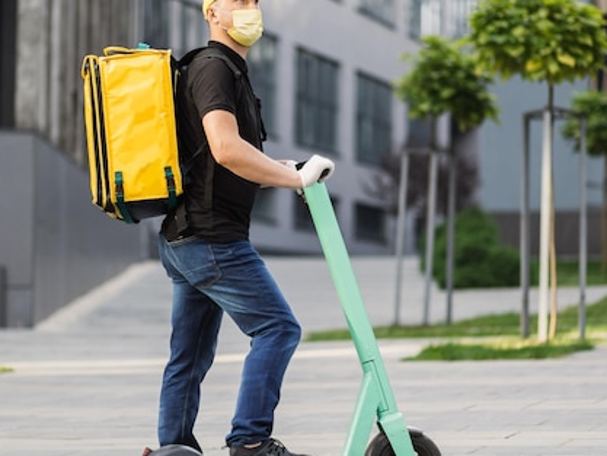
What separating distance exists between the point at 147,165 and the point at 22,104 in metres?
18.4

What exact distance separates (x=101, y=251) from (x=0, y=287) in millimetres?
7464

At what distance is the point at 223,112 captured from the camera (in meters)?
5.98

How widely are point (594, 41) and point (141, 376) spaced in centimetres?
523

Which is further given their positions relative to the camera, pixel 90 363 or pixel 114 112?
pixel 90 363

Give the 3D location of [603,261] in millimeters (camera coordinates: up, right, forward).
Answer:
(-623, 5579, 31357)

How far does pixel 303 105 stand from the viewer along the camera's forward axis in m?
53.3

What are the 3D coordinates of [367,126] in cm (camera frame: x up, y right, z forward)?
(363, 228, 5970)

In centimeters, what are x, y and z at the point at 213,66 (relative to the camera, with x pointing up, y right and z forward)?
(58, -33, 604)

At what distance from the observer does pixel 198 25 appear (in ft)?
146

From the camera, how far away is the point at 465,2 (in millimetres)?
68761

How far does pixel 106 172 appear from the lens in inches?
238

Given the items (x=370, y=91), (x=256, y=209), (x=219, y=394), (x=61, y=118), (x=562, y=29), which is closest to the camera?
(x=219, y=394)

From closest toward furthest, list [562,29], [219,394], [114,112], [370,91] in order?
[114,112]
[219,394]
[562,29]
[370,91]

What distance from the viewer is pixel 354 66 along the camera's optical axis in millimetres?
58003

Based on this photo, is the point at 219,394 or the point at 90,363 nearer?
the point at 219,394

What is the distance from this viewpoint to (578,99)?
1255 inches

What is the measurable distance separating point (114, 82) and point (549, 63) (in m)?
9.81

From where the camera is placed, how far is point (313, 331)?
848 inches

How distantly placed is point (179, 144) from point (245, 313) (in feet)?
2.20

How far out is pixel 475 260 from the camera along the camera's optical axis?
29.5 metres

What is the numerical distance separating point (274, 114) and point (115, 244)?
1892 cm

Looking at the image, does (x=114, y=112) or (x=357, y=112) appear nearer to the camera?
(x=114, y=112)
